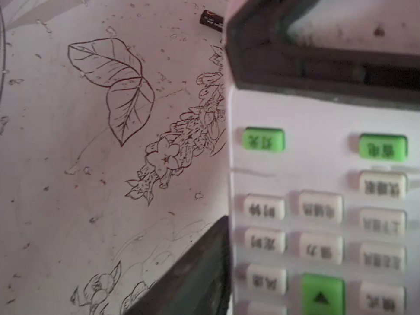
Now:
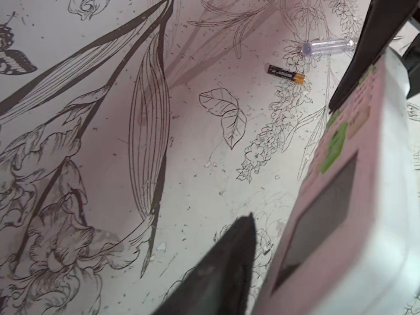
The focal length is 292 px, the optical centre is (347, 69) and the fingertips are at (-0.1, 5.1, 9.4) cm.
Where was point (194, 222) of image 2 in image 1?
[35, 271]
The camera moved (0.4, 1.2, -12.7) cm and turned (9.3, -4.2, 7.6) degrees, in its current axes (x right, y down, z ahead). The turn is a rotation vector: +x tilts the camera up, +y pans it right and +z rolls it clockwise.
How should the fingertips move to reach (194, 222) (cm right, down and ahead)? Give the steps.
In image 1: (35, 271)
Lens distortion: small
With the camera's turn undone = (35, 271) rotated by (-9.3, 4.2, -7.6) degrees = (71, 375)
Parallax in y = 375 - 222 = 153 px
Pixels from centre = 375 - 69 = 306 px
Depth = (focal length × move down - pixels from centre × move ahead) / parallax = (292 × 1.2 - 306 × (-12.7)) / 153 = (350.4 - (-3886.2)) / 153 = 4236.6 / 153 = 27.7 cm
Right of the camera ≈ -14.4 cm
Down from the camera ≈ 13.6 cm
Offset = (right, down, depth) - fingertips = (-14.4, 13.6, 27.7) - (-0.1, 5.1, 9.4) = (-14.3, 8.5, 18.3) cm
Would the fingertips close on that exact spot? no
